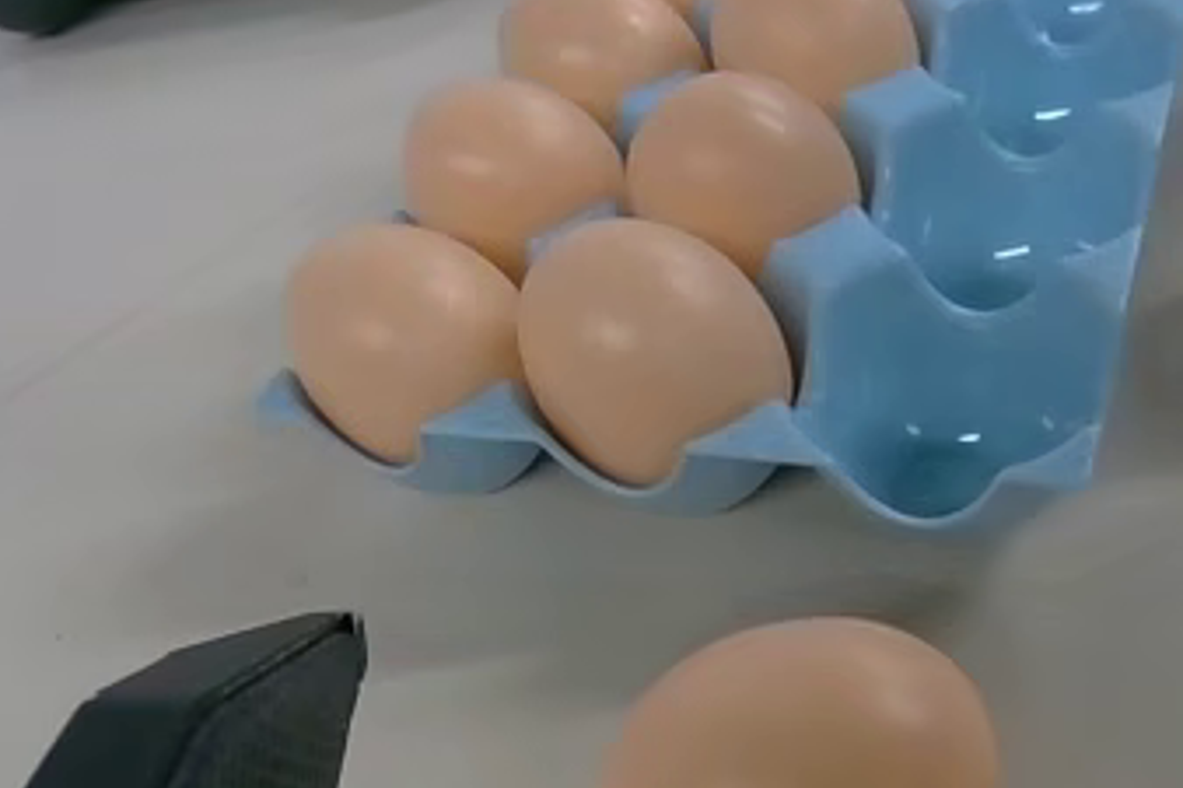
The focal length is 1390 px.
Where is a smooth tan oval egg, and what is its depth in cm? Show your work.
Position in the image: (803, 782)
Endpoints: (603, 784), (995, 784)
Size in the image = 995 - 603 = 392 px
Actual size ≈ 4.5 cm
Depth = focal length · actual size / size in the image = 1390 · 4.5 / 392 = 16.0 cm
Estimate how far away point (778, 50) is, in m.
0.26
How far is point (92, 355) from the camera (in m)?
0.34
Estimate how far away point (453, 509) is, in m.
0.26
